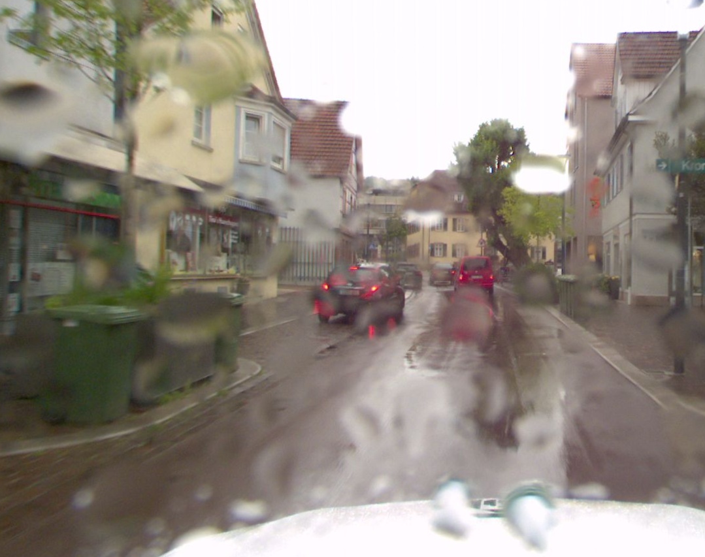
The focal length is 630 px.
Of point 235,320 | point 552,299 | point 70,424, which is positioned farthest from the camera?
point 552,299

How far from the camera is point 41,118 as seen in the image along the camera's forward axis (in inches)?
475

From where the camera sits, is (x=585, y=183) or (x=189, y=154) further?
(x=585, y=183)

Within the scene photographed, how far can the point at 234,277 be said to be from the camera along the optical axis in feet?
67.2

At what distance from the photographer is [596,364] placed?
8.74 m

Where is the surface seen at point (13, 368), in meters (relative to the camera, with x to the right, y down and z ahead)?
(-3.51, 0.94, 7.83)

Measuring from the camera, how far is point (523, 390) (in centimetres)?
731

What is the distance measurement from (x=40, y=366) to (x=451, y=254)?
229 feet

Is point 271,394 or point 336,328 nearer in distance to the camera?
point 271,394

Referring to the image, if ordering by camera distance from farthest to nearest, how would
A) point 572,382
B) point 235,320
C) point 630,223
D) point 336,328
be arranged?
point 630,223 > point 336,328 > point 235,320 > point 572,382

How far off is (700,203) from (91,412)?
14406 millimetres

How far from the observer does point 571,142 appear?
42.0 m

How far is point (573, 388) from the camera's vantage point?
7242 millimetres

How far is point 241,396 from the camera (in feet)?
25.9

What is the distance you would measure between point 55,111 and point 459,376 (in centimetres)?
881

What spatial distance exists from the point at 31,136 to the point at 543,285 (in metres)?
18.5

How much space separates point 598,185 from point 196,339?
32.8 meters

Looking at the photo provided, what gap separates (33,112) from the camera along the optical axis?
11.7m

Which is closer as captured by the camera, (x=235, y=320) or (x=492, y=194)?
(x=235, y=320)

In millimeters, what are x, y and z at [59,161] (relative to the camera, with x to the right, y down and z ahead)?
(-3575, -1487, 9011)

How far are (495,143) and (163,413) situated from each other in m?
33.3

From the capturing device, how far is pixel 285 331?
46.6 feet

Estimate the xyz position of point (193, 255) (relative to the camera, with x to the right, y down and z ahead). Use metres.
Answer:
(-3.95, -0.62, 18.07)
